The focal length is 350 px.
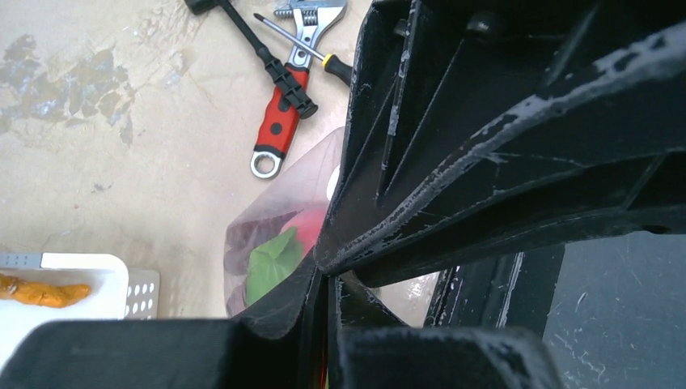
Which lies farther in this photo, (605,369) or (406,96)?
(605,369)

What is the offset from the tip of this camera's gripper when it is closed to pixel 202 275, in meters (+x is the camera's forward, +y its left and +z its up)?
(0.207, 0.141, -0.056)

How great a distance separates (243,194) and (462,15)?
330 millimetres

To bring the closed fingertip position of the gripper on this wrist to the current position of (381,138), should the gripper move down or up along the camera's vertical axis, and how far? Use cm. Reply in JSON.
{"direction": "up", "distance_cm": 4.1}

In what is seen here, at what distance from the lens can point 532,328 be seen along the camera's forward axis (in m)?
0.371

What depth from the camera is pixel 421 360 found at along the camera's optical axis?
31mm

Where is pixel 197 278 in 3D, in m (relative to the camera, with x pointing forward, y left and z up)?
(0.355, 0.153, -0.084)

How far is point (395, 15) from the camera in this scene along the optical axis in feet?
0.303

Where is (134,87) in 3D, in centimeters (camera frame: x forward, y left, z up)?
(38.5, 23.7, 12.0)

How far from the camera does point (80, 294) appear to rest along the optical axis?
1.046 ft

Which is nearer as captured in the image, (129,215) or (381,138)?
(381,138)

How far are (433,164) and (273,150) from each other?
31.5 cm

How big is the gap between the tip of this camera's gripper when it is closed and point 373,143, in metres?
0.063

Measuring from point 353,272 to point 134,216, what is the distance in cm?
33.3

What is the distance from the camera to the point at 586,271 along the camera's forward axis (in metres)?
0.389

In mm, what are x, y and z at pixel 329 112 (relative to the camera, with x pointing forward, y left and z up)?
(400, 20, 96)

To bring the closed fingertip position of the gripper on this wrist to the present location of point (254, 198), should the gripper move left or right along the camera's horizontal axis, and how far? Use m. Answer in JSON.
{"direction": "left", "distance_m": 0.093}

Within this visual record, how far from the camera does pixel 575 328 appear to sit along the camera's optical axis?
0.376 m

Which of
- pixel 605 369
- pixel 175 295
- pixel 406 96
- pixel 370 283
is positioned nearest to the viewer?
pixel 406 96

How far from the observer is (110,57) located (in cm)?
38.8

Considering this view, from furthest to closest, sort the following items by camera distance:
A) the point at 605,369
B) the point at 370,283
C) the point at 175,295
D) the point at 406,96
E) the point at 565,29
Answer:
the point at 605,369, the point at 175,295, the point at 370,283, the point at 406,96, the point at 565,29

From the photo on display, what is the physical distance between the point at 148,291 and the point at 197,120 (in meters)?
0.184

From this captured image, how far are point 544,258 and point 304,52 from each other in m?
0.357

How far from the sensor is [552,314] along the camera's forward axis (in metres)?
0.376

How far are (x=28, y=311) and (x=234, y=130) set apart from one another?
0.860 feet

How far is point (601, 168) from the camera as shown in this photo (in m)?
0.068

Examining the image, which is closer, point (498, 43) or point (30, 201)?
point (498, 43)
